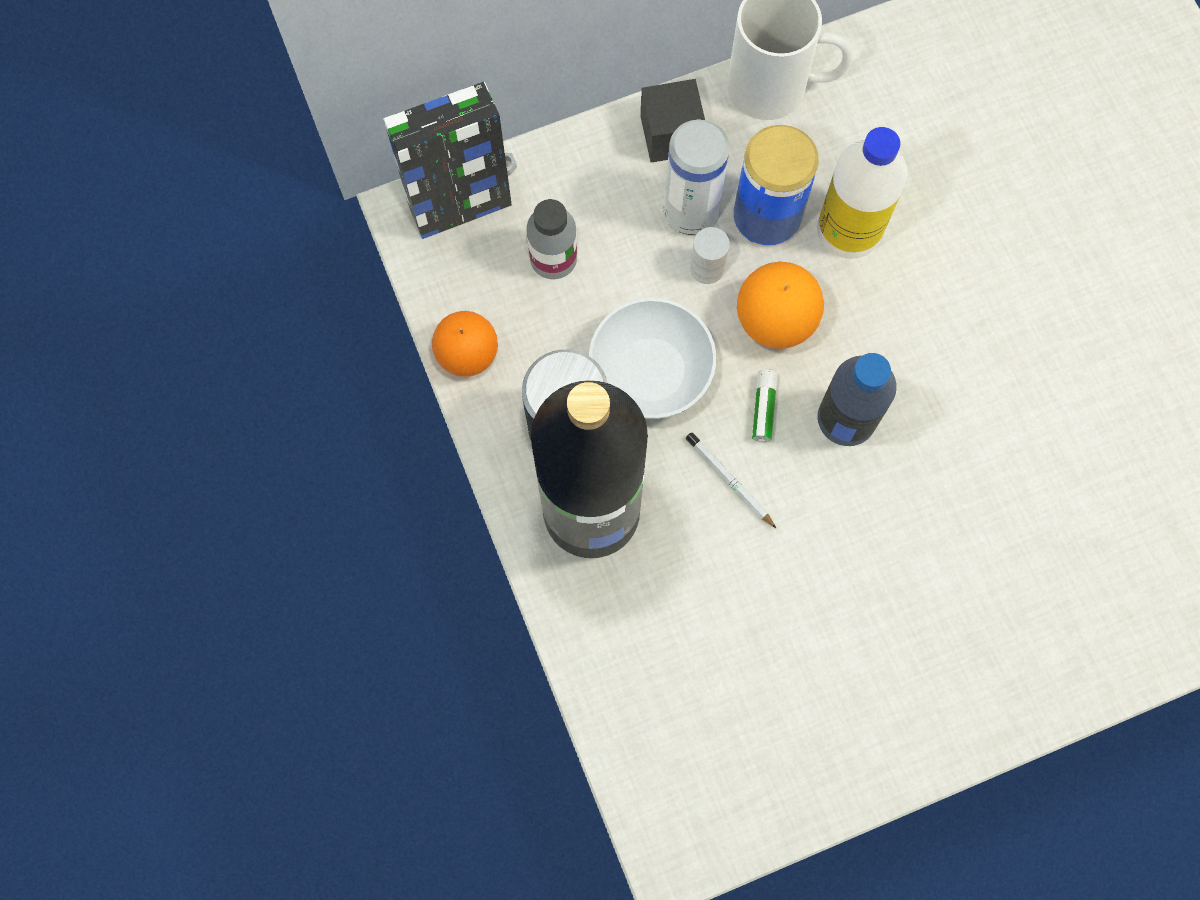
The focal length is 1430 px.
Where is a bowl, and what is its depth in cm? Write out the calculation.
Position in the image: (656, 355)
Opposite edges: (614, 311), (701, 396)
Size in the image = √((701 − 614)² + (396 − 311)²) = 122 px
Physical size ≈ 11.3 cm
Distance = focal length × physical size / size in the image = 1430 × 11.3 / 122 = 132.5 cm
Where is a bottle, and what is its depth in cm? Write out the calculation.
Position in the image: (857, 399)
Opposite edges: (830, 385), (885, 412)
Size in the image = √((885 − 830)² + (412 − 385)²) = 61 px
Physical size ≈ 5.3 cm
Distance = focal length × physical size / size in the image = 1430 × 5.3 / 61 = 124.2 cm
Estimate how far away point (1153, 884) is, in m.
1.813
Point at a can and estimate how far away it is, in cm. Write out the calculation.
Position in the image: (695, 176)
Opposite edges: (667, 174), (723, 180)
Size in the image = √((723 − 667)² + (180 − 174)²) = 56 px
Physical size ≈ 5.0 cm
Distance = focal length × physical size / size in the image = 1430 × 5.0 / 56 = 127.7 cm
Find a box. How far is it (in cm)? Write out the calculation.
Position in the image: (451, 159)
Opposite edges: (401, 179), (502, 142)
Size in the image = √((502 − 401)² + (179 − 142)²) = 108 px
Physical size ≈ 9.4 cm
Distance = focal length × physical size / size in the image = 1430 × 9.4 / 108 = 124.5 cm
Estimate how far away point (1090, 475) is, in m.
1.303
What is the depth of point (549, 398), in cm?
107.4
